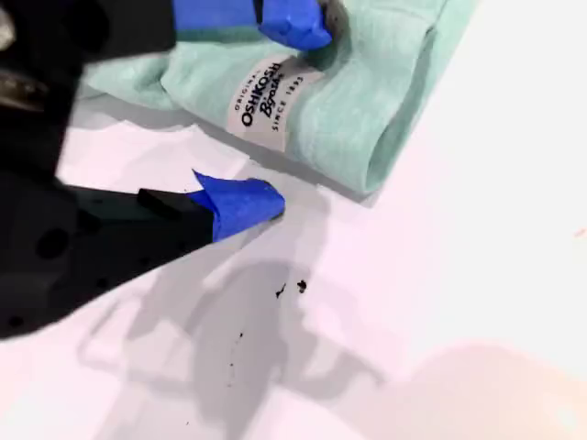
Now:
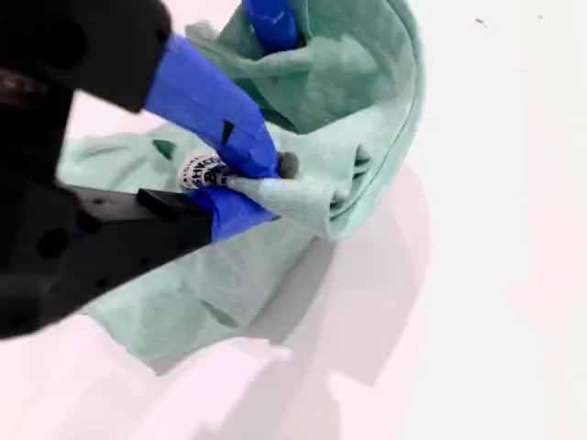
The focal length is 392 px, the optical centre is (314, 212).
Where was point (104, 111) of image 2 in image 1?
out of view
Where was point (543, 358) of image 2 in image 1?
out of view
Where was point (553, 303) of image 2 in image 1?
out of view
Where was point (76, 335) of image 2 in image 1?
[123, 174]
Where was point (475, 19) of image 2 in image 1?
out of view
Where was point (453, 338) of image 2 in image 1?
out of view
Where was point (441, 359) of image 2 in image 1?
out of view
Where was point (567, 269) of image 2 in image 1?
out of view
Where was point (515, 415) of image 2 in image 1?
out of view
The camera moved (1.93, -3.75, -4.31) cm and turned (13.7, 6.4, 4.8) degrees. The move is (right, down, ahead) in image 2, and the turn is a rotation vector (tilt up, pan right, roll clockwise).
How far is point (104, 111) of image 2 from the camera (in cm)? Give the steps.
Match in image 1: out of view, so can't triangulate
Depth by eye ≈ 28.4 cm
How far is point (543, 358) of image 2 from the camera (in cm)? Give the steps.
Match in image 1: out of view, so can't triangulate
Depth by eye ≈ 13.3 cm
